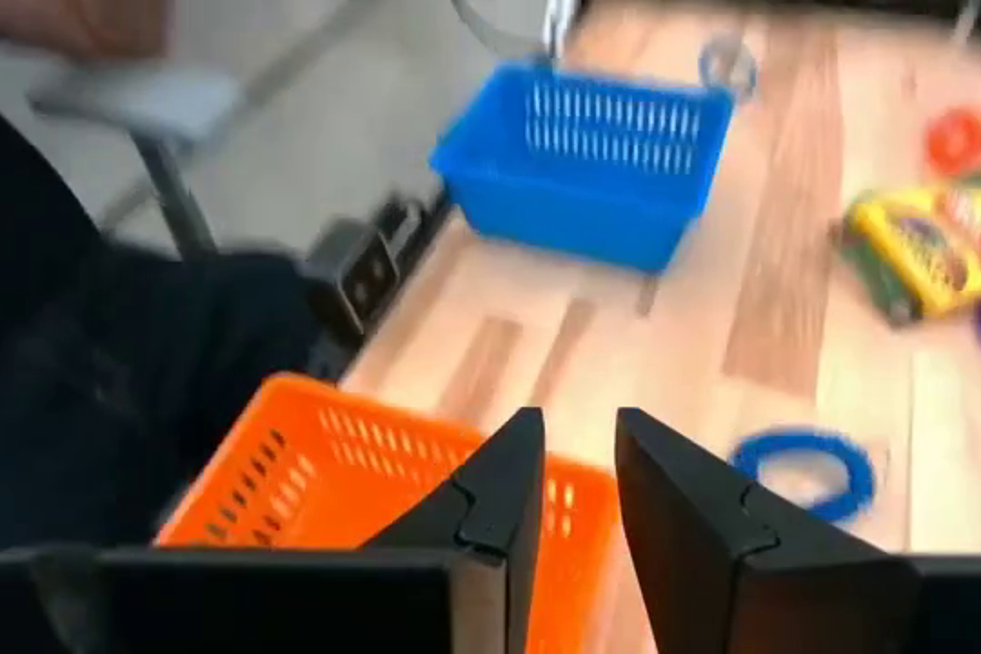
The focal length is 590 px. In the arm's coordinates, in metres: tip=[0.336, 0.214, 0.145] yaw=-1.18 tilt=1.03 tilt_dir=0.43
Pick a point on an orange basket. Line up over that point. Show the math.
Orange basket: at (327, 462)
Going straight down, the gripper lands at: (581, 592)
Offset right in the picture ≈ -0.114 m
Offset up in the picture ≈ 0.070 m
Picture right, in the arm's axes = (cos(yaw), sin(yaw)) = (cos(-1.18), sin(-1.18)) = (0.381, -0.925)
Picture up, in the arm's axes = (-sin(yaw), cos(yaw)) = (0.925, 0.381)
Move = offset right × picture right + offset up × picture up = -0.114 × (0.381, -0.925) + 0.070 × (0.925, 0.381) = (0.021, 0.132) m
Goal = tip + move = (0.336, 0.214) + (0.021, 0.132) = (0.357, 0.346) m
Length of the move = √(0.021² + 0.132²) = 0.134 m
Lined up before moving (within 0.02 m)? 0.134 ≥ 0.02, so no
